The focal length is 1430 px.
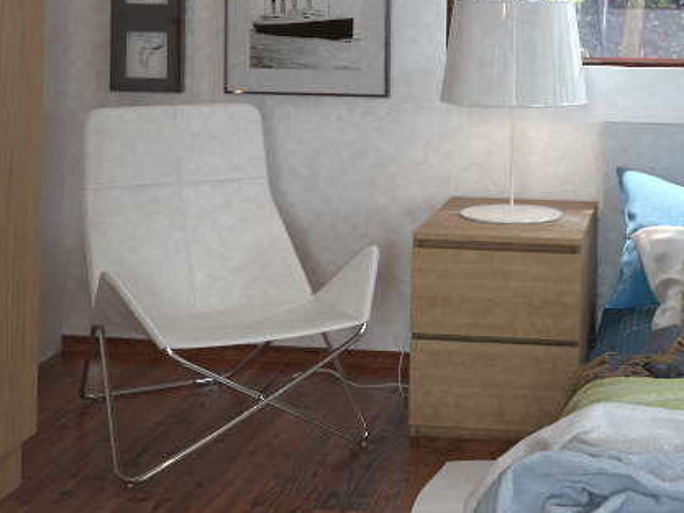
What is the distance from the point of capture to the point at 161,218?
3.93m

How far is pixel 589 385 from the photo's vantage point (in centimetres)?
289

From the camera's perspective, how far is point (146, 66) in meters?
4.40

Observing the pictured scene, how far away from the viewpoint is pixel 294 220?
4406 mm

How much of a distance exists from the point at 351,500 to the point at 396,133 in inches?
50.7

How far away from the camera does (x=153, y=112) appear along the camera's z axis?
394 cm

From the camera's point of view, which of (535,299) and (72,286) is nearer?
(535,299)

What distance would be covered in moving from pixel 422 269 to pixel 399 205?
66 centimetres

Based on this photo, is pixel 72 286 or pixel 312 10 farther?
pixel 72 286

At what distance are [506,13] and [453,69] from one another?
0.71 feet

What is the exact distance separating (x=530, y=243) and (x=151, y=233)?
101 centimetres

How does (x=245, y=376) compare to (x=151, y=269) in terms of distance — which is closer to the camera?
(x=151, y=269)

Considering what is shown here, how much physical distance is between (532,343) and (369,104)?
0.99 metres

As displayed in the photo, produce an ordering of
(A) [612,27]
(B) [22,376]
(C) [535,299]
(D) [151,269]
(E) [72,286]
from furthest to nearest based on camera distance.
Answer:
1. (E) [72,286]
2. (A) [612,27]
3. (D) [151,269]
4. (C) [535,299]
5. (B) [22,376]

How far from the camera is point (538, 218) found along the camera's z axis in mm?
3818

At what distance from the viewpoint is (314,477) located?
3506 millimetres

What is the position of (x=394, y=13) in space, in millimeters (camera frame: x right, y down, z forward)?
(149, -710, 4215)

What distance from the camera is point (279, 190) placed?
4402mm

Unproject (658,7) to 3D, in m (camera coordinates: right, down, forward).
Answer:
(0.94, -0.73, 4.16)

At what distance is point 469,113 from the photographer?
4218mm

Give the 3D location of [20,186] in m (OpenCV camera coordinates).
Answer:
(-0.63, -0.15, 2.93)

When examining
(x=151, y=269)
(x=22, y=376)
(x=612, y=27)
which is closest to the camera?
(x=22, y=376)

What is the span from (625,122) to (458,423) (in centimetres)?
102
